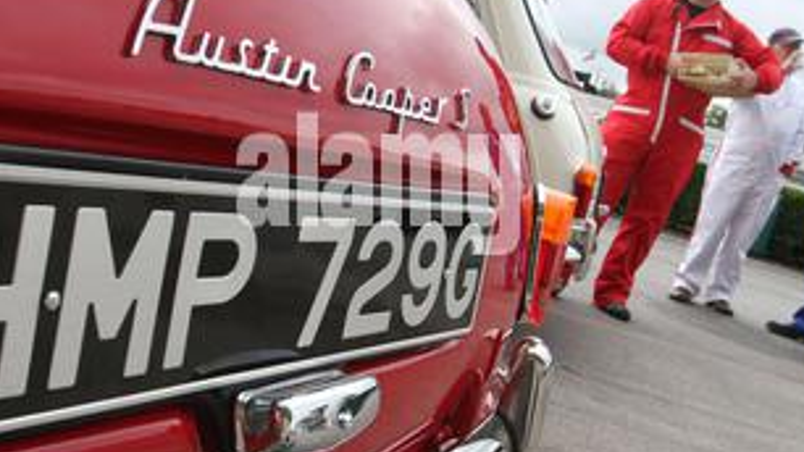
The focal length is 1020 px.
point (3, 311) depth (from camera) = 54 cm
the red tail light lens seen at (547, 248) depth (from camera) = 108 cm
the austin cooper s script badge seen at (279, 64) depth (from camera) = 61 cm
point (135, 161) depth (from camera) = 57 cm
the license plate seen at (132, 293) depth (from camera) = 58 cm
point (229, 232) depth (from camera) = 61 cm
